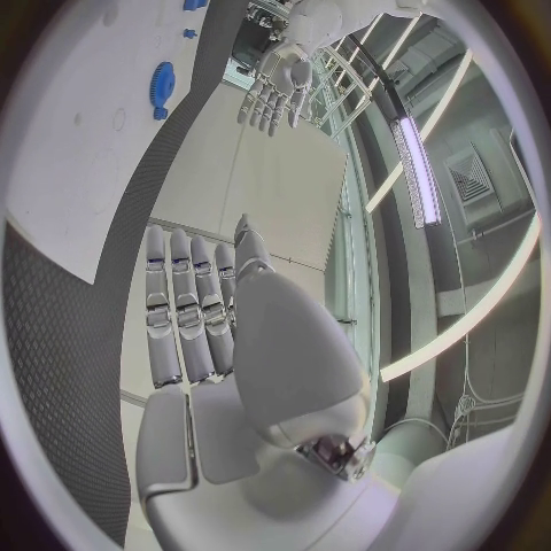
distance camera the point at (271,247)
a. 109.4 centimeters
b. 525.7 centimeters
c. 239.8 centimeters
a.
